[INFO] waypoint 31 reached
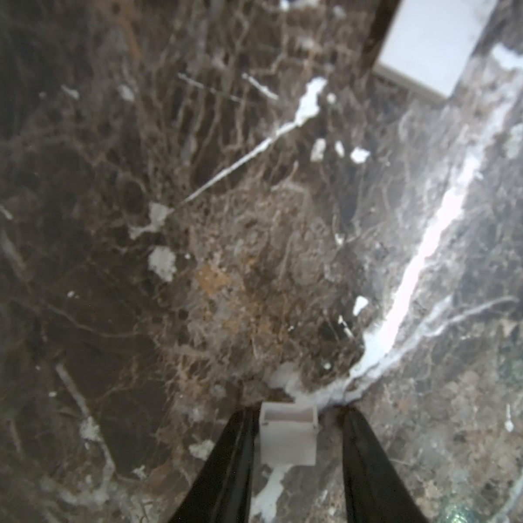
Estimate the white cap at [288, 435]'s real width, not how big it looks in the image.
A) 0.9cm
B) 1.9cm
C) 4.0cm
B
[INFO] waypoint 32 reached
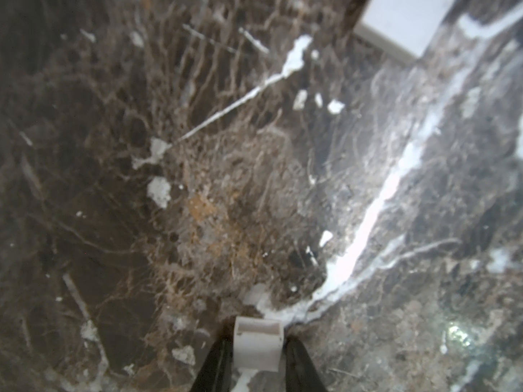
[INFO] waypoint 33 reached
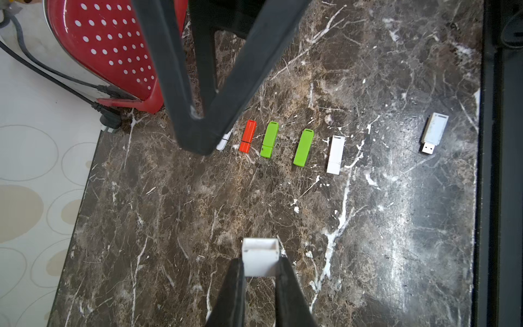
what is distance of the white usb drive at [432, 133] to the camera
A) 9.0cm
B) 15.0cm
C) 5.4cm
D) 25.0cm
D
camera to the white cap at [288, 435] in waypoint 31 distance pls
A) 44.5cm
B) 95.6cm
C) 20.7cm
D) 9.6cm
D
